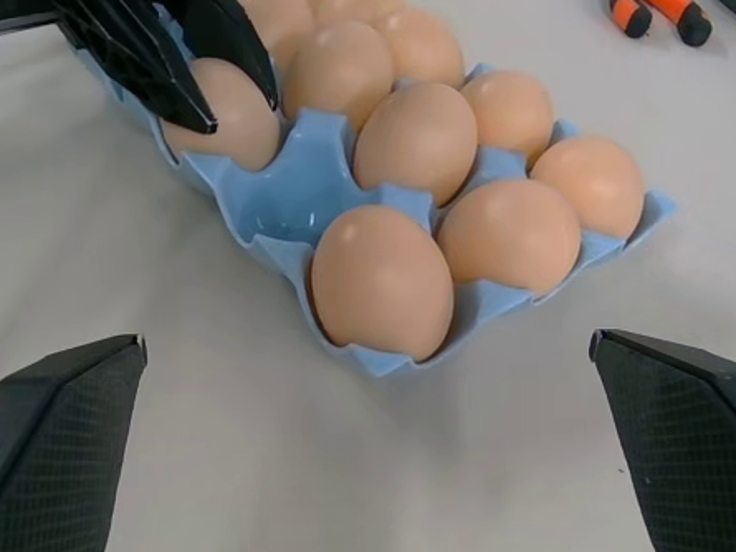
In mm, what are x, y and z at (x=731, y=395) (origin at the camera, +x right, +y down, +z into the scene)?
(40, 13, 73)

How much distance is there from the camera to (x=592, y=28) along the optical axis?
1.372 feet

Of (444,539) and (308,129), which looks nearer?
(444,539)

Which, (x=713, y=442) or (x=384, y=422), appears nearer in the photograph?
(x=713, y=442)

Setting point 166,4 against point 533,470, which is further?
point 166,4

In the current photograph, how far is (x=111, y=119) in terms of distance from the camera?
281 millimetres

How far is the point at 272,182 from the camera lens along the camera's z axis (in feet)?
0.753

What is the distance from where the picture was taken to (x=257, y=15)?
0.272 meters

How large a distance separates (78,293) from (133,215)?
42 mm

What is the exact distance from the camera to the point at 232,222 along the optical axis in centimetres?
21.1

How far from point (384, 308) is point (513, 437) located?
2.27 inches

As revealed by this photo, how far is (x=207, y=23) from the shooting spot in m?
0.241

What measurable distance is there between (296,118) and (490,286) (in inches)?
3.81

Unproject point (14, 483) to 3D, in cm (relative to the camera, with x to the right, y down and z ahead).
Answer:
(-3.3, 2.0, 6.0)

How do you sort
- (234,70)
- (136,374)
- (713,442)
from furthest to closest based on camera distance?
(234,70) → (136,374) → (713,442)

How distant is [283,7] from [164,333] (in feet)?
0.493

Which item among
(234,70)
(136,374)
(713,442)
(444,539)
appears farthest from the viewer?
(234,70)

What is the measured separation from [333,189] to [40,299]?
10.4cm

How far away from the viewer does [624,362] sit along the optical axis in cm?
9.6

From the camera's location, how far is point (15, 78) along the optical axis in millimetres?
293

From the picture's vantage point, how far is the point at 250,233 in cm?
22.2

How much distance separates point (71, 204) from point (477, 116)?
154mm

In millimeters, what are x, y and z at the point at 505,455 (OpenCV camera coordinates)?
(40, 52, 192)
